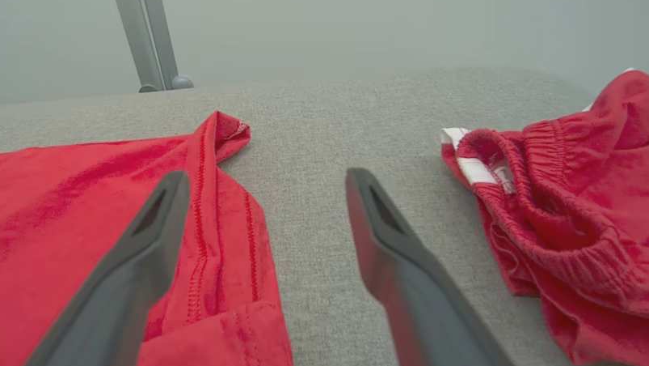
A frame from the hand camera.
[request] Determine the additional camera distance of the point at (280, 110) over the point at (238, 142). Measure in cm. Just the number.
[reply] 6.2
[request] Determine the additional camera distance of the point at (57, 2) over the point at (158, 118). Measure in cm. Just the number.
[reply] 22.2
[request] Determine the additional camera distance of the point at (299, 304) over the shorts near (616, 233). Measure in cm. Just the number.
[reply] 3.2
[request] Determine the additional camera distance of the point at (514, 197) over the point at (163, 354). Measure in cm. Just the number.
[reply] 7.3
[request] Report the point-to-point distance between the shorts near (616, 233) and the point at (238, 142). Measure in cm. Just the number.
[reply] 21.2
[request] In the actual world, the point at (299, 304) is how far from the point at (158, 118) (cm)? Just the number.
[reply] 22.5
